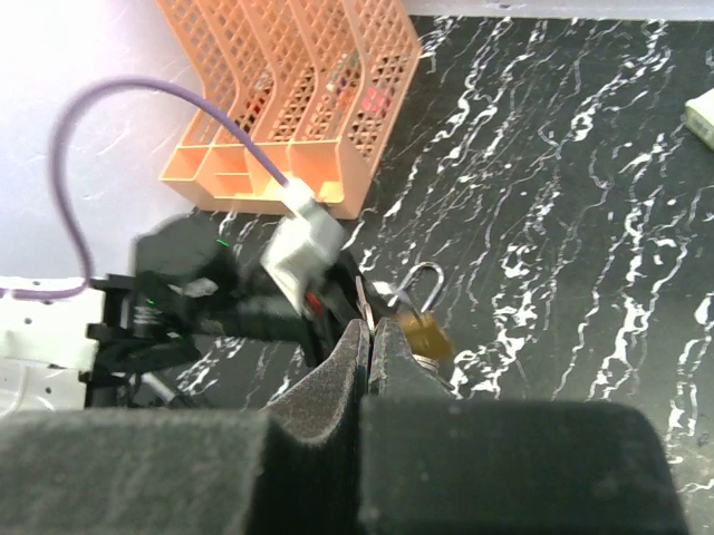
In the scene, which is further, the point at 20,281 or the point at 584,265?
the point at 584,265

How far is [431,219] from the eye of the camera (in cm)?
60.5

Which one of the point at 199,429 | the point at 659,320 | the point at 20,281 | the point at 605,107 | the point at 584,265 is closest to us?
the point at 199,429

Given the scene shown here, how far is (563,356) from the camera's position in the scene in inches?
17.78

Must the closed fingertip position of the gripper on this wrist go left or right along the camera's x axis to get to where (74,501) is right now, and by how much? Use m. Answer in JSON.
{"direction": "left", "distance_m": 0.023}

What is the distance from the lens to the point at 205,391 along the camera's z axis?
65.4 centimetres

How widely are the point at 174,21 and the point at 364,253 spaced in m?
0.485

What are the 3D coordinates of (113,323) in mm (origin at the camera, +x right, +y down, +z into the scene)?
(-195, 45, 405)

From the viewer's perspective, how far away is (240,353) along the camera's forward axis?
2.151 ft

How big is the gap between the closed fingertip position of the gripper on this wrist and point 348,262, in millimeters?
258

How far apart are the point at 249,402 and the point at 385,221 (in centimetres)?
28.7

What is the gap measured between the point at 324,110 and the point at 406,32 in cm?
17.1

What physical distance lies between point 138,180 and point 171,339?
1.677 ft

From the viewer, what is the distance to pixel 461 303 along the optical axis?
0.531 m

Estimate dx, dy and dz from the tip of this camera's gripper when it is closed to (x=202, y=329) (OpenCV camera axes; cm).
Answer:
(-13.5, 3.3, 27.0)

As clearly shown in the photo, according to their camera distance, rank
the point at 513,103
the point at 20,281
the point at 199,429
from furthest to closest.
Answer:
the point at 513,103 > the point at 20,281 > the point at 199,429

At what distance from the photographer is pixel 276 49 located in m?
0.738

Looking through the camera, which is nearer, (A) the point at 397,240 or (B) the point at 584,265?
(B) the point at 584,265

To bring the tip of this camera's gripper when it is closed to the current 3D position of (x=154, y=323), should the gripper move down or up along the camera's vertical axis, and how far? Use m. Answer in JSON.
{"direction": "down", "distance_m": 0.027}

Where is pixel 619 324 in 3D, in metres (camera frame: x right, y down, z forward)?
(0.251, 0.055, 0.440)

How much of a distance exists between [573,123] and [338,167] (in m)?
0.296

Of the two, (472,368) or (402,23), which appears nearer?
(472,368)

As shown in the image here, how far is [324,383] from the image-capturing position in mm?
92

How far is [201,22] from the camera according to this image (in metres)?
0.806

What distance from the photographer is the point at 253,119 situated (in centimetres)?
82.7

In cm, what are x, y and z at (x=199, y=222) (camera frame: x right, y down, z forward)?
(-11.8, -3.4, 37.8)

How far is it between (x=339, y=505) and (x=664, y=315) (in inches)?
18.13
